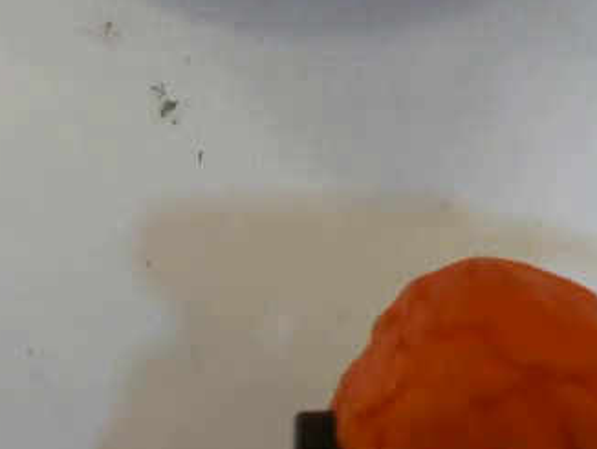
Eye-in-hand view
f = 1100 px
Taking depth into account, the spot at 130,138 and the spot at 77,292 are 4.9 cm apart.
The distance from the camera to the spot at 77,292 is 33.2 cm.
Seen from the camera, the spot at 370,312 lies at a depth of 31.6 cm.
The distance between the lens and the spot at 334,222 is 32.0 cm.
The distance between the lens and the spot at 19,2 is 34.4 cm.
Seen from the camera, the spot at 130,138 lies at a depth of 33.4 cm.
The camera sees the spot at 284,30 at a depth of 32.8 cm.
